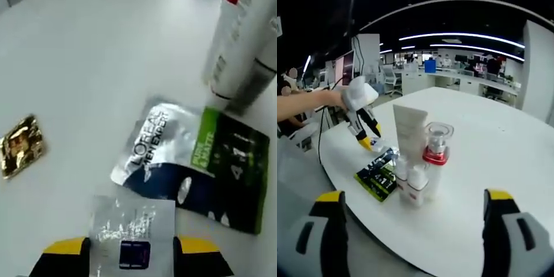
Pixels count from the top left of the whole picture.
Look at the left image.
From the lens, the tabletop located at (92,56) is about 246 mm away.
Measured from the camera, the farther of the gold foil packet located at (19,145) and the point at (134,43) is the point at (134,43).
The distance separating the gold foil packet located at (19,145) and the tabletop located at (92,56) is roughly 165 mm.
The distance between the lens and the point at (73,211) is 143 mm.
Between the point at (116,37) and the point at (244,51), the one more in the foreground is the point at (244,51).
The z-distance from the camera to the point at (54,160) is 167 mm.
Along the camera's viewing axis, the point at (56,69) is 236 mm out.
